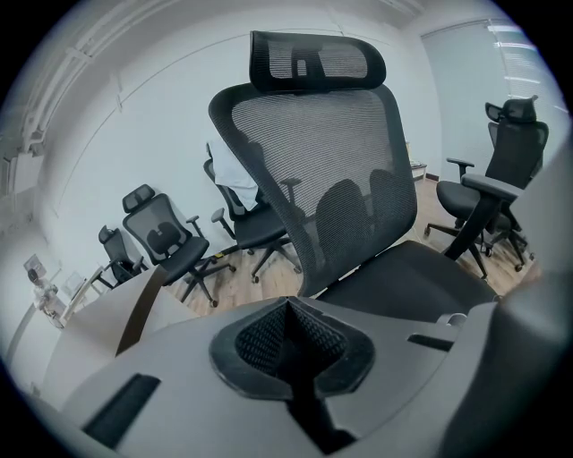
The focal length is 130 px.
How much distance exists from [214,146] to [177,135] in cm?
45.1

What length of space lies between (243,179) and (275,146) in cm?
90.1

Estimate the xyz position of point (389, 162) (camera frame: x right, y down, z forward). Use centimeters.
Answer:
(27.7, -18.7, 29.0)

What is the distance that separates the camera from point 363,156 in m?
0.271

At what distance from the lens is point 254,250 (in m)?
1.458

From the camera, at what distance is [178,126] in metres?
0.832

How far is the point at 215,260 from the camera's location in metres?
1.488

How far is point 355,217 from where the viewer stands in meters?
0.303

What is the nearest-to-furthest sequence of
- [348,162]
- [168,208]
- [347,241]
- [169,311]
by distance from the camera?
[169,311]
[348,162]
[347,241]
[168,208]

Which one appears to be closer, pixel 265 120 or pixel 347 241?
pixel 265 120

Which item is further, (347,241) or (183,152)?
(183,152)

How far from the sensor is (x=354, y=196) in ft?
0.947

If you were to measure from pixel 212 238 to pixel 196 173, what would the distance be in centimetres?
71.0

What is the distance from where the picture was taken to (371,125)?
10.18 inches

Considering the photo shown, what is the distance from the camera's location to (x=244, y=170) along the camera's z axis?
3.240 ft

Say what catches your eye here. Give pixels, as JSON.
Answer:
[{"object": "mesh backrest", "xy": [340, 162]}]

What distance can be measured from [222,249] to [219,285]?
1.553ft

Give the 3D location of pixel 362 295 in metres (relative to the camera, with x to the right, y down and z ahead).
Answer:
(0.219, 0.187, 0.344)
